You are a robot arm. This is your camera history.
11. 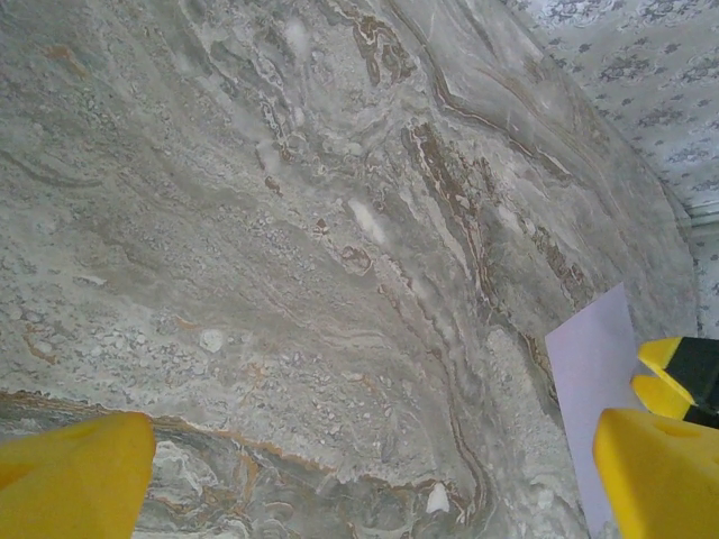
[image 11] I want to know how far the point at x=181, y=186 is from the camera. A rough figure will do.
196 mm

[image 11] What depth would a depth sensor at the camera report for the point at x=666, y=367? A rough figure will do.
382 mm

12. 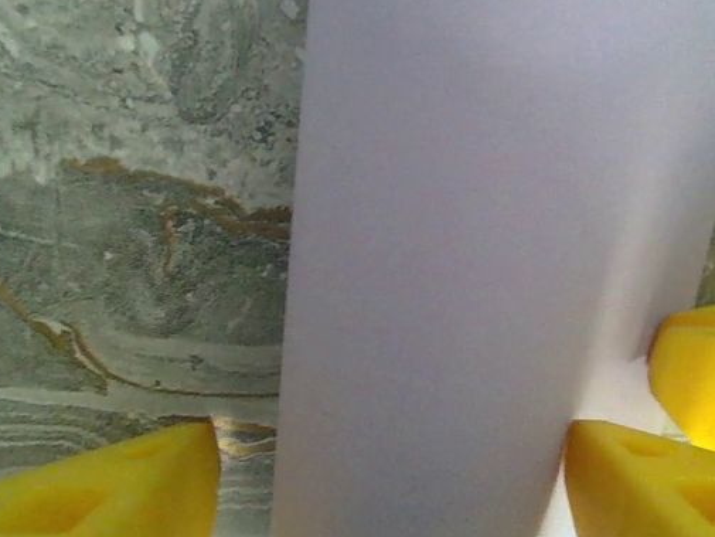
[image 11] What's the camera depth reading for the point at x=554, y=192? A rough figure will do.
423 mm

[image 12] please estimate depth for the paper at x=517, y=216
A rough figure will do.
83 mm

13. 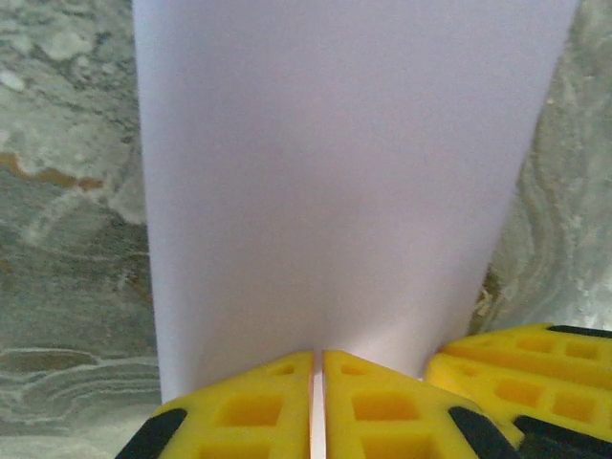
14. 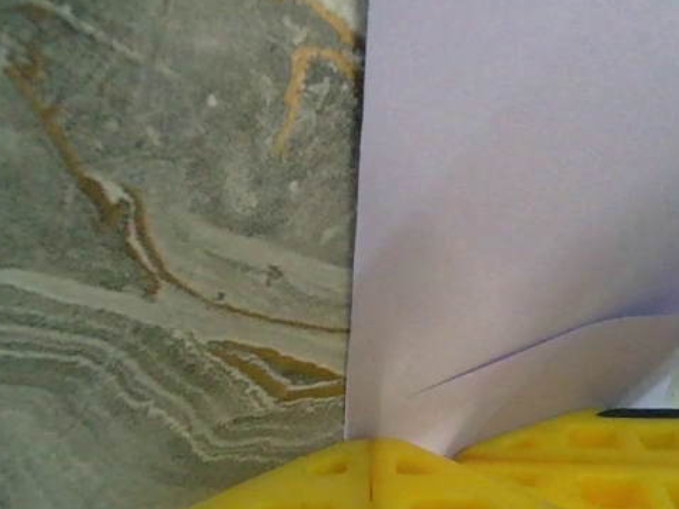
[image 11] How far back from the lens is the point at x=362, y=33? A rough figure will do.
279 mm

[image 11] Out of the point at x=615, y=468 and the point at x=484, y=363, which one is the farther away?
the point at x=484, y=363

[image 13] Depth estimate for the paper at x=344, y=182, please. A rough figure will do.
78 mm

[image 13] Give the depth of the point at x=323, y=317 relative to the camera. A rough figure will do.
90 mm

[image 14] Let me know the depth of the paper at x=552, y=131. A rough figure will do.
81 mm

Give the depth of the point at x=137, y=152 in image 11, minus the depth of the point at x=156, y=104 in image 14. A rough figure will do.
132 mm

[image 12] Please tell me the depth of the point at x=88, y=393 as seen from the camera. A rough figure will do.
89 mm

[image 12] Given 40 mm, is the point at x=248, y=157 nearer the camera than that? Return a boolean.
false

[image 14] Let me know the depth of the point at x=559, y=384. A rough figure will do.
113 mm

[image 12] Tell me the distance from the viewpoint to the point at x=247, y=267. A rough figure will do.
91 mm

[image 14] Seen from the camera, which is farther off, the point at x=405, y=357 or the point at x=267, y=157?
the point at x=405, y=357

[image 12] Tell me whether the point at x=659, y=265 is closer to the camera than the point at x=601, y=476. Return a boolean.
false

